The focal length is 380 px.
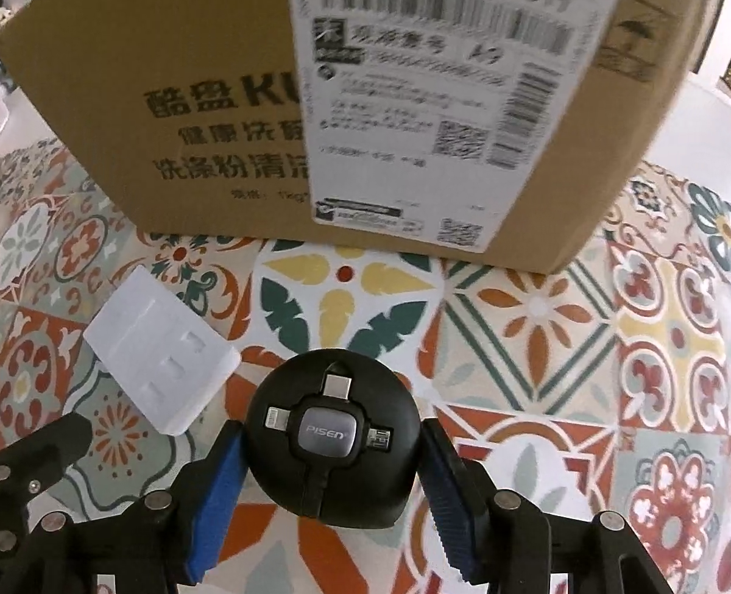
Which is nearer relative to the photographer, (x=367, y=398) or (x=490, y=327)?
(x=367, y=398)

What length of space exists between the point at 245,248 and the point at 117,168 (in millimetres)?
78

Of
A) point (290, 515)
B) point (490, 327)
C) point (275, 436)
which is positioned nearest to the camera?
point (275, 436)

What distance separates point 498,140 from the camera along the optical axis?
10.3 cm

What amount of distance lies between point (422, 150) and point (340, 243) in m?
0.073

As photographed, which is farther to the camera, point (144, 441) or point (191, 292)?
point (191, 292)

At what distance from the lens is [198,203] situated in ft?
0.519

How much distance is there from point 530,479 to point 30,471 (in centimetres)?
18.2

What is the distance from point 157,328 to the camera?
14.8 centimetres

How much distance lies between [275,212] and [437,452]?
4.63 inches

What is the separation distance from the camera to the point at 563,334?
0.513 ft

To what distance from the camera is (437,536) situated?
0.399 ft

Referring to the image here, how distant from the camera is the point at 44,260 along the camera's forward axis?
0.199 m

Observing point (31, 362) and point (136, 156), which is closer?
point (136, 156)

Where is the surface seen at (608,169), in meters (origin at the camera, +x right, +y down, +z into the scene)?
(0.080, -0.043, 0.100)

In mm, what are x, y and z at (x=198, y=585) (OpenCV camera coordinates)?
(-69, 121, 112)

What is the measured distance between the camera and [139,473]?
13.5 centimetres

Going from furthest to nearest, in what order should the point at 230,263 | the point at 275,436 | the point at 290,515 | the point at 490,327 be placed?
the point at 230,263 > the point at 490,327 > the point at 290,515 > the point at 275,436

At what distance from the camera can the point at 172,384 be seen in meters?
0.137

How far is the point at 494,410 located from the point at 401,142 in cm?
10.8

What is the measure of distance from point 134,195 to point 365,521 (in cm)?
17.6

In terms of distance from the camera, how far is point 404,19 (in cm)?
7.3

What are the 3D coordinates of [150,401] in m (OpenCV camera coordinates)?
(-0.089, 0.042, 0.134)
